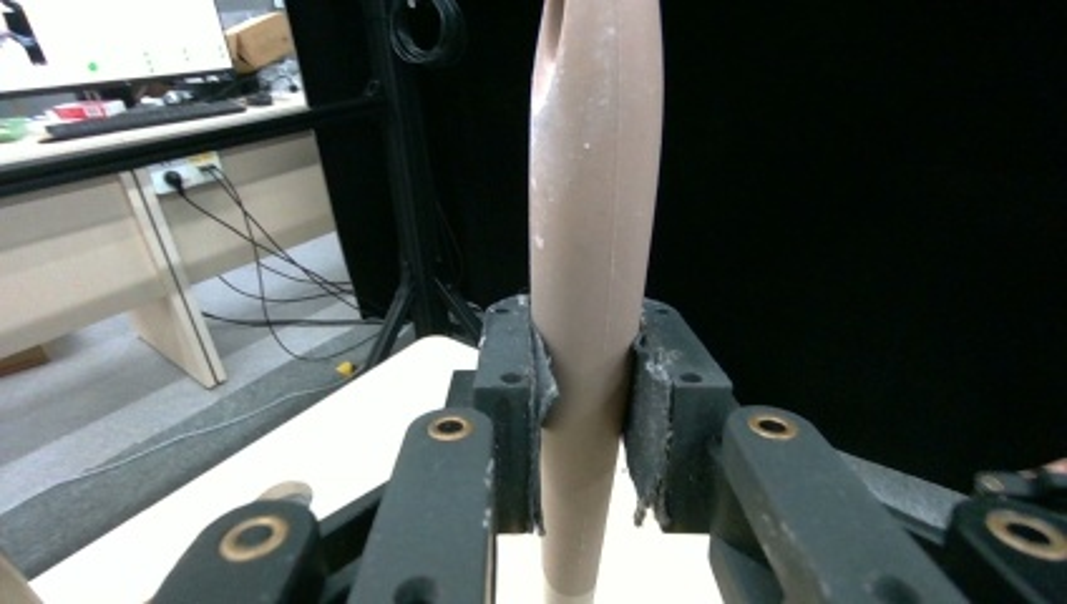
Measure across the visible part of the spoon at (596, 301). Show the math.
True size ≈ 1.8 cm
Edge pixels: (531, 299), (640, 303)
Apparent size = √((640 − 531)² + (303 − 299)²) = 109 px
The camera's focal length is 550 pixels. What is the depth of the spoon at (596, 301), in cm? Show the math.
Distance = focal length × true size / apparent size = 550 × 1.8 / 109 = 9.1 cm
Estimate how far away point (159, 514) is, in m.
0.44
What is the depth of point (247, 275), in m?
2.23
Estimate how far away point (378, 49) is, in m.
1.24
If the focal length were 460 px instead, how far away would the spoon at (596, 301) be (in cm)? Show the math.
Distance = focal length × true size / apparent size = 460 × 1.8 / 109 = 7.6 cm
